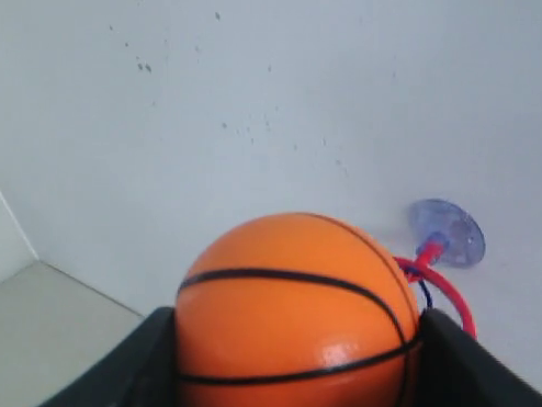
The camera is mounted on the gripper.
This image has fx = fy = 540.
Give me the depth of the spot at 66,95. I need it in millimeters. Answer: roughly 471 mm
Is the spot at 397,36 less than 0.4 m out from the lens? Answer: yes
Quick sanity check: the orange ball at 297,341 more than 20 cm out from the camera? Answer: no
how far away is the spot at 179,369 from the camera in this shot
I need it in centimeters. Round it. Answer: roughly 11 cm
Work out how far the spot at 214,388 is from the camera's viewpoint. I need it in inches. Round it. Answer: roughly 4 in
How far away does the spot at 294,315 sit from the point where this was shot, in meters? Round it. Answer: roughly 0.10 m
